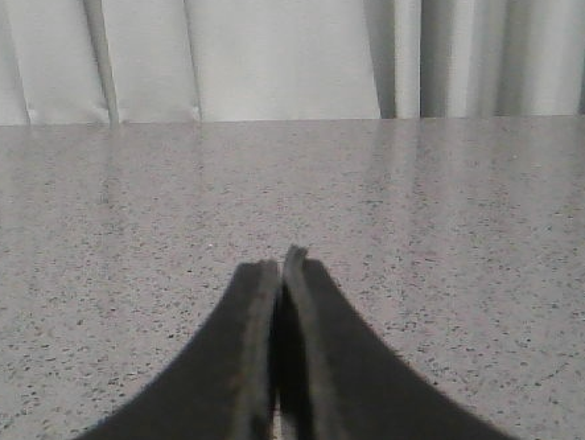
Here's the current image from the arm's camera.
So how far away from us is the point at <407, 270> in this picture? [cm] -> 37.1 centimeters
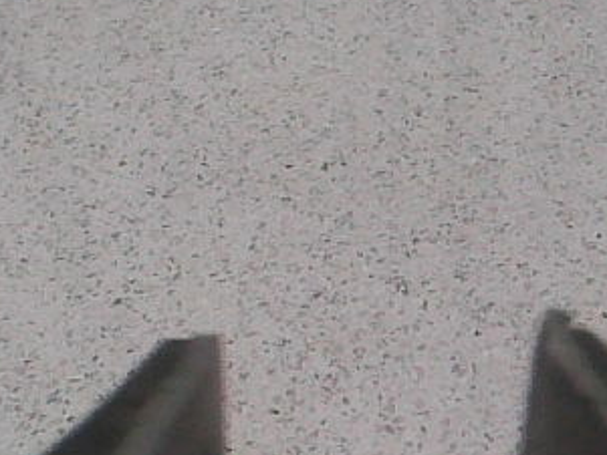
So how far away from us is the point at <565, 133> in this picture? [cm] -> 36.4 centimeters
